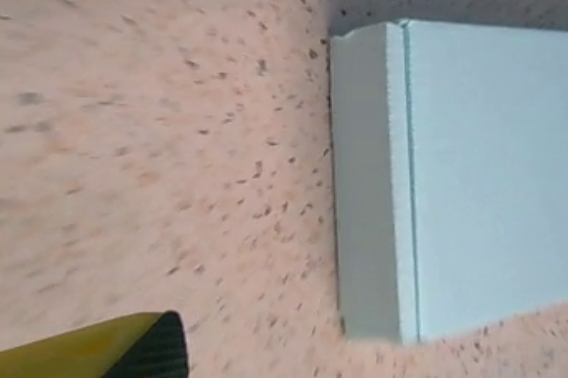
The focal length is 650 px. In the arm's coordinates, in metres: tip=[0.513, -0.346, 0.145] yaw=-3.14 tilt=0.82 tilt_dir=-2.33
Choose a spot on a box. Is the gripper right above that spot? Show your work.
Box: pixel (507, 179)
Going straight down, the gripper lands at: (142, 252)
Error right in the image ≈ 0.110 m
Error up in the image ≈ 0.022 m
Image right, in the arm's axes = (cos(yaw), sin(yaw)) = (cos(-3.14), sin(-3.14)) = (-1.000, -0.002)
Image up, in the arm's axes = (-sin(yaw), cos(yaw)) = (0.002, -1.000)
Move = error right · image right + error up · image up = 0.110 · (-1.000, -0.002) + 0.022 · (0.002, -1.000) = (-0.110, -0.022) m
Goal = tip + move = (0.513, -0.346) + (-0.110, -0.022) = (0.403, -0.368) m
Distance to move = √((-0.110)² + (-0.022)²) = 0.112 m
Lined up (within 0.02 m)? 0.112 ≥ 0.02, so no
